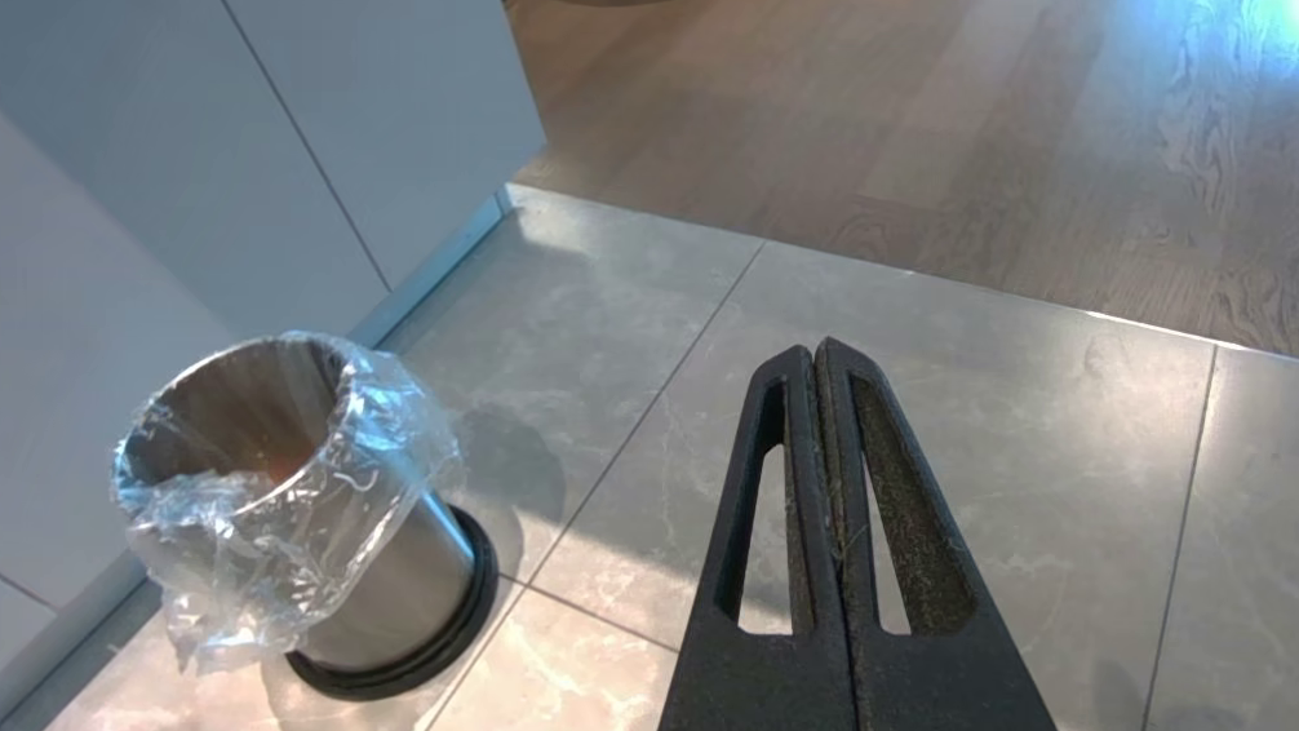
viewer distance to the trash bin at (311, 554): 59.8 centimeters
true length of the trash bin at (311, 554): 33.2 centimeters
